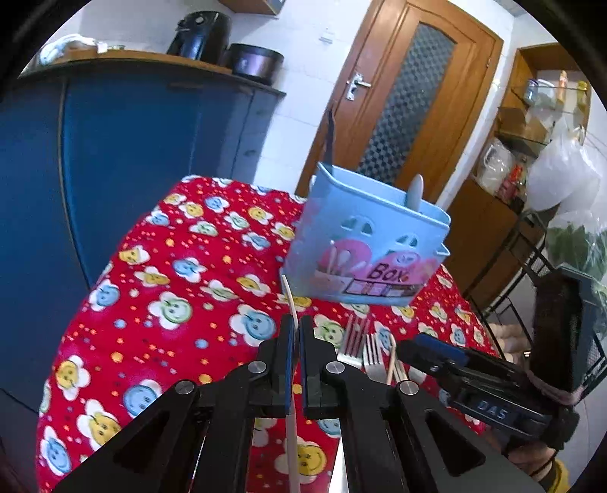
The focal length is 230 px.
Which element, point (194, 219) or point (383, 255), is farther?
point (194, 219)

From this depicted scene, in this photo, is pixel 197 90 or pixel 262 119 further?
pixel 262 119

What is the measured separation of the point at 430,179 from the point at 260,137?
1.075 metres

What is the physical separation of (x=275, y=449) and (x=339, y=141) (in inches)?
55.42

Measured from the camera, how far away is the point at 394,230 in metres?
0.207

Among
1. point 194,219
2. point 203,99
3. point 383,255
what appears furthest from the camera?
point 203,99

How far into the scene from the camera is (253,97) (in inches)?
33.59

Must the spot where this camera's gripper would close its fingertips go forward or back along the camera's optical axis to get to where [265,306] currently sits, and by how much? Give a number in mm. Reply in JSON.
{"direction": "forward", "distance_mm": 90}

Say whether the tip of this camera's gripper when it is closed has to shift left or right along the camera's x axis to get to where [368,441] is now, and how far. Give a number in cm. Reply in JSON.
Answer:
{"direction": "right", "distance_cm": 1.9}

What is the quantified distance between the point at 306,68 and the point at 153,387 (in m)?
1.512

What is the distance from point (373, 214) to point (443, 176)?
1.410 m

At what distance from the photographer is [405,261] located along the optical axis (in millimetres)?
233

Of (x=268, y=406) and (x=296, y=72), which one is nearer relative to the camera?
(x=268, y=406)

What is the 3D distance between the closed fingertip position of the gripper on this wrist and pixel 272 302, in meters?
0.105

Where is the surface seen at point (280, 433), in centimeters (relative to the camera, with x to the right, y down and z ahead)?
(-1.3, 12.6, 13.6)

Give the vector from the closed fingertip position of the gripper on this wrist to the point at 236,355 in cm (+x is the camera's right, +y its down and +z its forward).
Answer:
(-5.1, 4.4, 4.8)

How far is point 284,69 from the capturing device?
1.047 meters

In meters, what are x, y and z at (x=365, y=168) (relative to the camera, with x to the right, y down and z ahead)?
(0.401, -0.555, 1.309)

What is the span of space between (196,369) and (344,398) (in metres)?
0.135

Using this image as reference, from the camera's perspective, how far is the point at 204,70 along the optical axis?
45.1 cm

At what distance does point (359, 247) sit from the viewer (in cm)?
21.5

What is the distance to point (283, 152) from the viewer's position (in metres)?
1.359

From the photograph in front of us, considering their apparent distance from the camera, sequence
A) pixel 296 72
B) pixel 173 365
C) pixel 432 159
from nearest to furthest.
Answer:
pixel 173 365 < pixel 296 72 < pixel 432 159

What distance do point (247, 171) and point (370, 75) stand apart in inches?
36.95

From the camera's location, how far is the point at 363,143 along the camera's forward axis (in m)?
1.215

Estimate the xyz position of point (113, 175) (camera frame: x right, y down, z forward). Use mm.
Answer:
(-412, -187, 374)

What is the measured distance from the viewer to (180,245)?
26.1 centimetres
